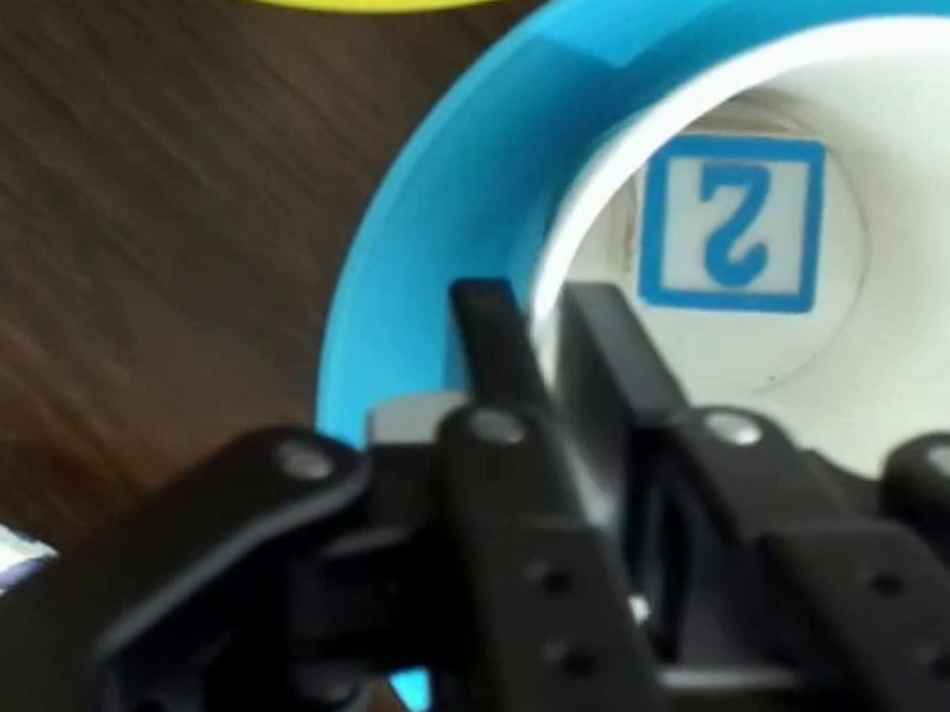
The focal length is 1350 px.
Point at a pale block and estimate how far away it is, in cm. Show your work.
Location: (736, 222)
Edges: (642, 217), (821, 230)
Size in pixels = sqrt((821 - 642)^2 + (230 - 217)^2) = 179 px
Actual size ≈ 3.3 cm
Distance = focal length * actual size / size in pixels = 1350 * 3.3 / 179 = 24.9 cm
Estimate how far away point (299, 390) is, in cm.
29.9
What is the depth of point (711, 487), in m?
0.119
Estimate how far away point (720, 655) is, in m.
0.115
